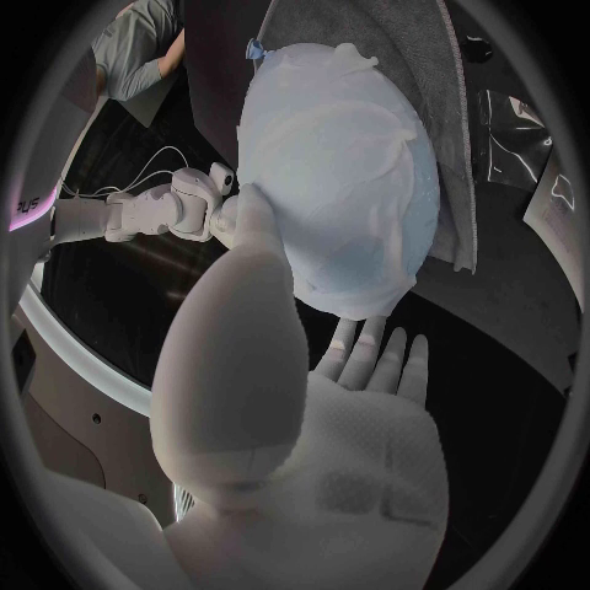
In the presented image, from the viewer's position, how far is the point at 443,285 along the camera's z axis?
8.32 inches

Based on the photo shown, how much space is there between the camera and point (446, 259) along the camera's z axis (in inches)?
6.67

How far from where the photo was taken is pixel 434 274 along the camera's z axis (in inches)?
8.47

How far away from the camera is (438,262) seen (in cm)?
19.4

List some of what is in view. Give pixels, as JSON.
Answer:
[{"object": "sheet face mask", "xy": [339, 137]}]

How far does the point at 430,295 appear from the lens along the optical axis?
25.0 cm
